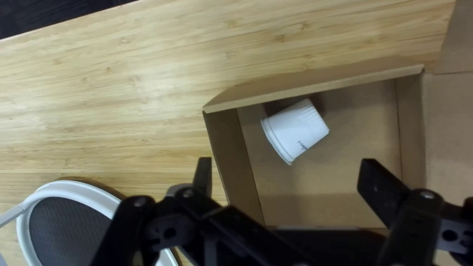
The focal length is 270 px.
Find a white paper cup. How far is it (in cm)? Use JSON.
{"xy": [294, 128], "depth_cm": 22.7}
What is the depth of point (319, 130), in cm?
22.7
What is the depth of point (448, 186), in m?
0.172
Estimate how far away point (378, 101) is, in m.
0.238
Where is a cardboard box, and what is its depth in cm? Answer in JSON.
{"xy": [375, 103], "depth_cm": 24.0}
